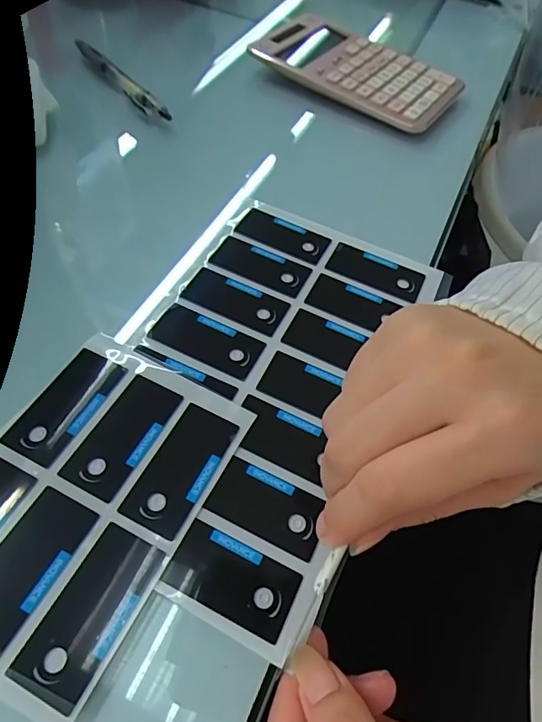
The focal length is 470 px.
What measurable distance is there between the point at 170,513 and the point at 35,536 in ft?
0.177

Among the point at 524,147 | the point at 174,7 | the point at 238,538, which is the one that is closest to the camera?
the point at 238,538

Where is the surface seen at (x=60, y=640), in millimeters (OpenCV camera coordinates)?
(-77, 103, 172)

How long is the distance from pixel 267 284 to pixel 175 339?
0.066m

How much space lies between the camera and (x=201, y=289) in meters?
0.275

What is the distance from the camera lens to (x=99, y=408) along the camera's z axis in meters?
0.226

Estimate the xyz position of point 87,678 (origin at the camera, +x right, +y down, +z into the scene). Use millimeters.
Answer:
(-65, 113, 167)

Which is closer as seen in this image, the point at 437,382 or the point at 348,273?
the point at 437,382

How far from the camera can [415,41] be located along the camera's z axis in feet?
2.222

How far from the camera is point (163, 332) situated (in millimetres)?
256

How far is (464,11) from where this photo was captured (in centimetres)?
58.5

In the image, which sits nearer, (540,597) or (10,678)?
(10,678)

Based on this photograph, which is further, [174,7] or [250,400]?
[174,7]

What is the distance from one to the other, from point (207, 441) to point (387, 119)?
32.2 cm

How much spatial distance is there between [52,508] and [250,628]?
95 millimetres

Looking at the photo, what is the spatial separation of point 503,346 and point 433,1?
66.3 cm

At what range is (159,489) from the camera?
207 mm

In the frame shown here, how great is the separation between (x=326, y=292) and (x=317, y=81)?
0.800 ft

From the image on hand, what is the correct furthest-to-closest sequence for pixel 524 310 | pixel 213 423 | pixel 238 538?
pixel 213 423
pixel 238 538
pixel 524 310

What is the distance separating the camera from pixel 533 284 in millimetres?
183

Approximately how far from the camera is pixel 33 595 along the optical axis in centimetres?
18.0

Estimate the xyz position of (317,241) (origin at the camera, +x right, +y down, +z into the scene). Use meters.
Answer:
(0.031, -0.079, 0.309)
